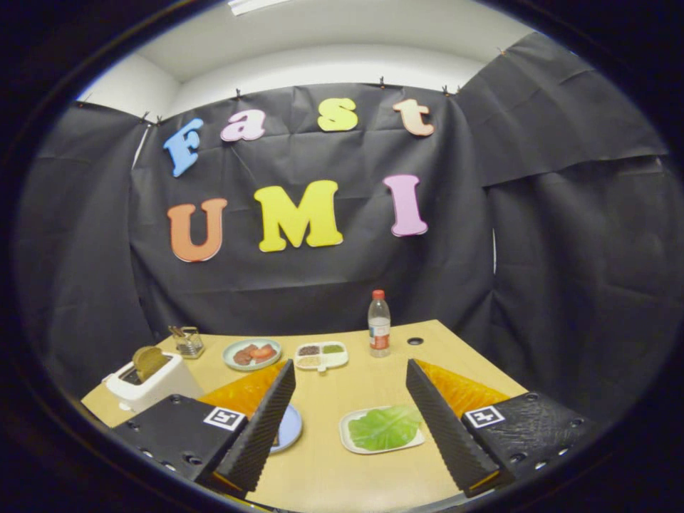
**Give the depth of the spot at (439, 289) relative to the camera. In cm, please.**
From the viewpoint of this photo, the spot at (439, 289) is 99.9 centimeters away.

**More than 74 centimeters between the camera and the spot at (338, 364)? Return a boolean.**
false

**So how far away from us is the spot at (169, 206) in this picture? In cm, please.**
Seen from the camera, the spot at (169, 206) lies at a depth of 86.9 centimeters.

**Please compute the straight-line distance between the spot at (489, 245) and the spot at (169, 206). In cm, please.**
The spot at (169, 206) lies at a distance from the spot at (489, 245) of about 154.6 centimeters.

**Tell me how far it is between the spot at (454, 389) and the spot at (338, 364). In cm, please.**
Between the spot at (454, 389) and the spot at (338, 364), the distance is 56.7 centimeters.

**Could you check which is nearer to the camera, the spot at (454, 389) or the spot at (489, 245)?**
Of the spot at (454, 389) and the spot at (489, 245), the lower depth value goes to the spot at (454, 389).

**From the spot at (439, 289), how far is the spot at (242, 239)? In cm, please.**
Taking depth into account, the spot at (439, 289) and the spot at (242, 239) are 93.4 centimeters apart.

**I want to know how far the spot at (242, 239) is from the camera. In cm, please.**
Seen from the camera, the spot at (242, 239) lies at a depth of 93.8 centimeters.

